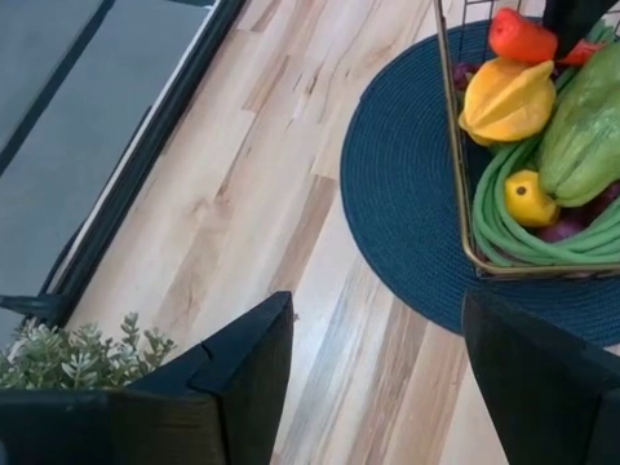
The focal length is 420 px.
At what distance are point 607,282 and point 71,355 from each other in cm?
42.9

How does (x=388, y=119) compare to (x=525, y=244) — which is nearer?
(x=525, y=244)

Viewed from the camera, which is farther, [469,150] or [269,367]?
[469,150]

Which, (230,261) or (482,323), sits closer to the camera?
(482,323)

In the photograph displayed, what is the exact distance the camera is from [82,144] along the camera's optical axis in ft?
5.668

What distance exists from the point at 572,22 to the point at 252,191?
339mm

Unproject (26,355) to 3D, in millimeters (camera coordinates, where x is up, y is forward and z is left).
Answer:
(-77, 270, 176)

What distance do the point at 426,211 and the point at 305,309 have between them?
0.159m

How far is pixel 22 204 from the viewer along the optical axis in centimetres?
168.6

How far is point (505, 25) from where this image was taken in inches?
12.44

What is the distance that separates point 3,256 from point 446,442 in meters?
1.789

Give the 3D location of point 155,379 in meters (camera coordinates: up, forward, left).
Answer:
(-0.022, 0.064, 0.023)

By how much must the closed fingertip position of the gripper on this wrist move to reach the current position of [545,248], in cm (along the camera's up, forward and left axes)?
(0.9, 17.9, -15.1)

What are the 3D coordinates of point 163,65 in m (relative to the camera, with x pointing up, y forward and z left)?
(0.693, 1.777, 0.604)

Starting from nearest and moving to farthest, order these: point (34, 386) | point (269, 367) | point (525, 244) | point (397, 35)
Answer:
point (269, 367) → point (34, 386) → point (525, 244) → point (397, 35)

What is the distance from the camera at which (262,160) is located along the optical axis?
0.489 metres

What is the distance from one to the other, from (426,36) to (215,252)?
36.0 centimetres

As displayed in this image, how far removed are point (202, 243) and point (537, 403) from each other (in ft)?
1.405

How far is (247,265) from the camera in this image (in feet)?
1.468

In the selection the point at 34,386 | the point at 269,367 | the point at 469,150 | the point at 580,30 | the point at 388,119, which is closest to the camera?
the point at 269,367

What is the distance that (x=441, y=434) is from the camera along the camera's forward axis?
1.155 feet

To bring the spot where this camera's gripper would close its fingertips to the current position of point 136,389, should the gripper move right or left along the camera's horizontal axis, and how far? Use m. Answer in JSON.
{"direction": "left", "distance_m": 0.042}

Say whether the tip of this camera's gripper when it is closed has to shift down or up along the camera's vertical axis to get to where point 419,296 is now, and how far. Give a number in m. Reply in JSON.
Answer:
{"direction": "down", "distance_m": 0.041}

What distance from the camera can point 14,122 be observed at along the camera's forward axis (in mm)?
1850

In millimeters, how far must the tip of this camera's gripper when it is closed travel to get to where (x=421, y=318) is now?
300

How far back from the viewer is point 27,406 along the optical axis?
3.7 centimetres

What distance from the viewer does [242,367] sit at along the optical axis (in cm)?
6.7
